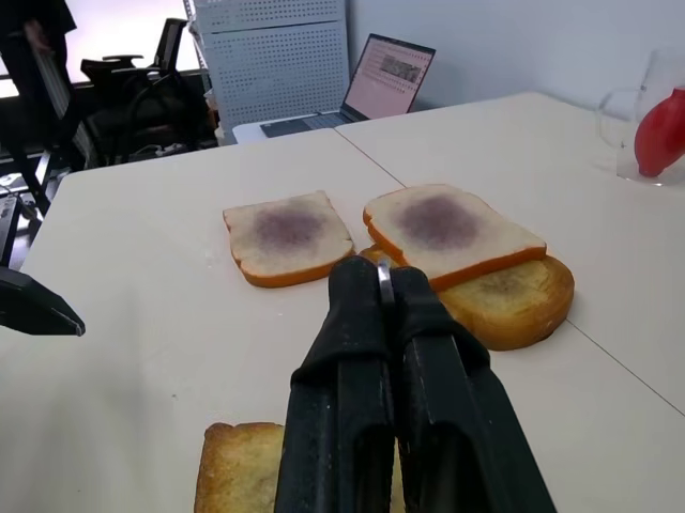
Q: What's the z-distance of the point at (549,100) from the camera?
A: Roughly 74.7 cm from the viewpoint.
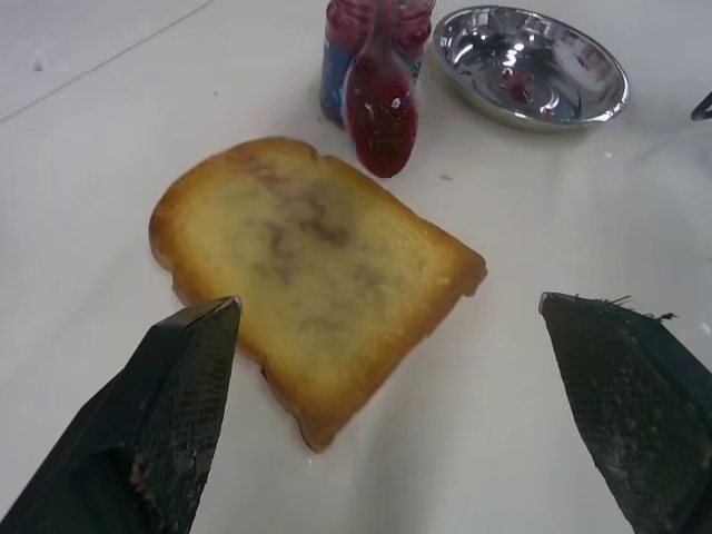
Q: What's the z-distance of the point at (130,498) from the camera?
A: Roughly 5.8 cm from the viewpoint.
